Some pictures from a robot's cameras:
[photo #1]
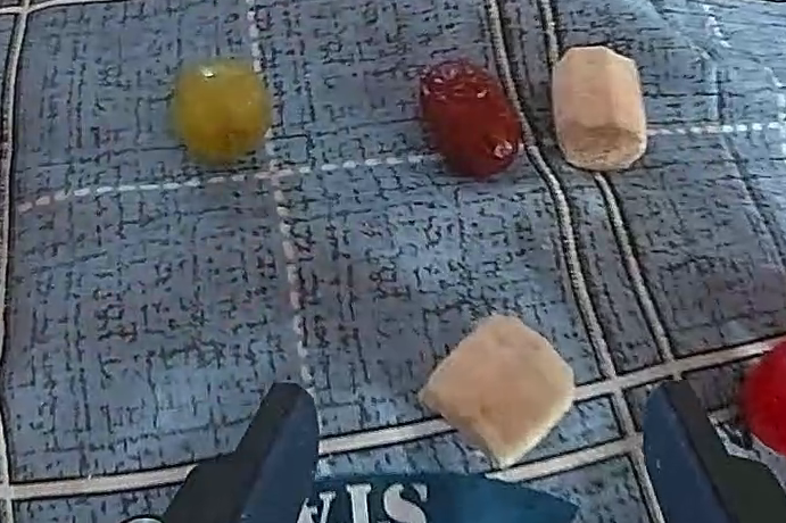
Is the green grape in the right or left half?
left
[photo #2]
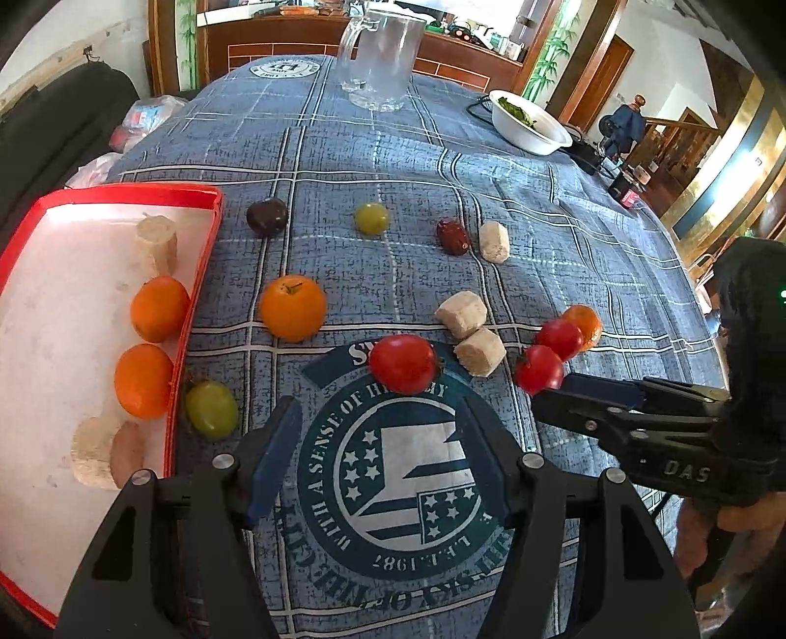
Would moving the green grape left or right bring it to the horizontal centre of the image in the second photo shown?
right
